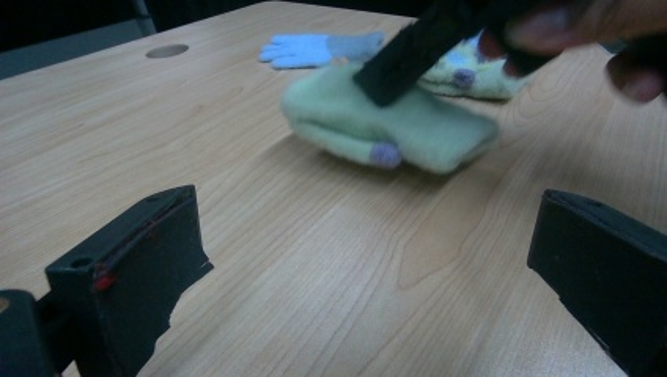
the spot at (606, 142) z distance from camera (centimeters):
21.7
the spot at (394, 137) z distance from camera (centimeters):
17.7
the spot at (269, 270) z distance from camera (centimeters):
15.4
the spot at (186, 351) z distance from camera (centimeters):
12.8
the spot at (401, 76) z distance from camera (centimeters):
16.3
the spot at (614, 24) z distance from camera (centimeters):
11.8
